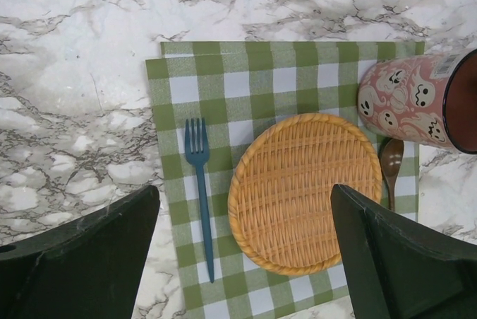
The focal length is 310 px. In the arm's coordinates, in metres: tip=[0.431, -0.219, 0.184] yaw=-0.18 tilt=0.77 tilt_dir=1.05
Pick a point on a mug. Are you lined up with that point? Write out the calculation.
Mug: pixel (423, 107)
Where the gripper would land if it went straight down: (200, 148)
Offset right in the image ~ 0.171 m
Offset up in the image ~ 0.040 m
Image right, in the arm's axes = (cos(yaw), sin(yaw)) = (cos(-0.18), sin(-0.18)) = (0.984, -0.179)
Image up, in the arm's axes = (-sin(yaw), cos(yaw)) = (0.179, 0.984)
Move = offset right * image right + offset up * image up = 0.171 * (0.984, -0.179) + 0.040 * (0.179, 0.984) = (0.175, 0.009) m
New position = tip + move = (0.431, -0.219) + (0.175, 0.009) = (0.606, -0.210) m
Length of the move = sqrt(0.175**2 + 0.009**2) = 0.175 m
Lined up (within 0.02 m)? 0.175 >= 0.02, so no
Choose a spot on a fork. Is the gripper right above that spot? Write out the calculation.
Fork: pixel (197, 138)
Where the gripper would land if it went straight down: (200, 148)
Offset right in the image ~ -0.003 m
Offset up in the image ~ 0.011 m
Image right, in the arm's axes = (cos(yaw), sin(yaw)) = (cos(-0.18), sin(-0.18)) = (0.984, -0.179)
Image up, in the arm's axes = (-sin(yaw), cos(yaw)) = (0.179, 0.984)
Move = offset right * image right + offset up * image up = -0.003 * (0.984, -0.179) + 0.011 * (0.179, 0.984) = (-0.001, 0.011) m
New position = tip + move = (0.431, -0.219) + (-0.001, 0.011) = (0.430, -0.208) m
Length of the move = sqrt((-0.001)**2 + 0.011**2) = 0.011 m
Lined up (within 0.02 m)? 0.011 < 0.02, so yes
